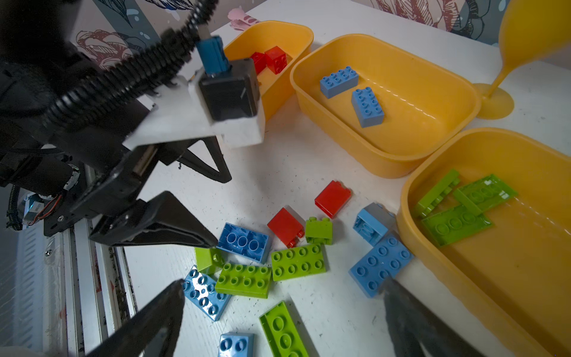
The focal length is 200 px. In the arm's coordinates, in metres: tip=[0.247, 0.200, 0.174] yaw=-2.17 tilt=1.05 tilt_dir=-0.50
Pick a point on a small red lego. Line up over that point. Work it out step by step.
Small red lego: pixel (334, 196)
Where the gripper would land: (307, 302)
Offset right in the picture ≈ 0.045 m
Offset up in the picture ≈ 0.113 m
Picture right, in the arm's axes = (cos(yaw), sin(yaw)) = (cos(-2.17), sin(-2.17)) = (-0.564, -0.826)
Picture up, in the arm's axes = (-sin(yaw), cos(yaw)) = (0.826, -0.564)
Move = offset right · picture right + offset up · picture up = 0.045 · (-0.564, -0.826) + 0.113 · (0.826, -0.564) = (0.068, -0.101) m
New position = tip + move = (0.247, 0.200) + (0.068, -0.101) = (0.315, 0.099) m
Distance to move = √(0.068² + (-0.101)²) = 0.122 m
Already lined up (within 0.02 m)? 0.122 ≥ 0.02, so no
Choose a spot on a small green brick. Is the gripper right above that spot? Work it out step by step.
Small green brick: pixel (298, 262)
Where the gripper would land: (307, 302)
Offset right in the picture ≈ -0.008 m
Offset up in the picture ≈ 0.040 m
Picture right, in the arm's axes = (cos(yaw), sin(yaw)) = (cos(-2.17), sin(-2.17)) = (-0.564, -0.826)
Picture up, in the arm's axes = (-sin(yaw), cos(yaw)) = (0.826, -0.564)
Move = offset right · picture right + offset up · picture up = -0.008 · (-0.564, -0.826) + 0.040 · (0.826, -0.564) = (0.038, -0.016) m
New position = tip + move = (0.247, 0.200) + (0.038, -0.016) = (0.285, 0.184) m
Distance to move = √(0.038² + (-0.016)²) = 0.041 m
Lined up (within 0.02 m)? 0.041 ≥ 0.02, so no
